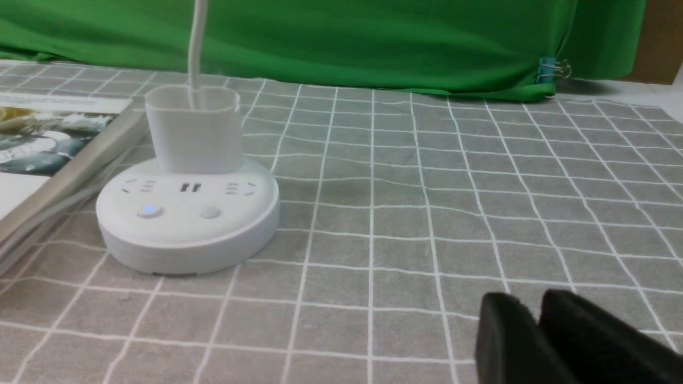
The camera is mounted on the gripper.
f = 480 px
Q: Find the depth of the lit blue button at pixel [149, 212]. [cm]
A: Estimated at 34.3 centimetres.
Q: Find the depth of the point at [595, 65]. [cm]
A: Estimated at 63.9 centimetres.
Q: Find the depth of the point at [103, 304]. [cm]
A: Estimated at 31.0 centimetres.
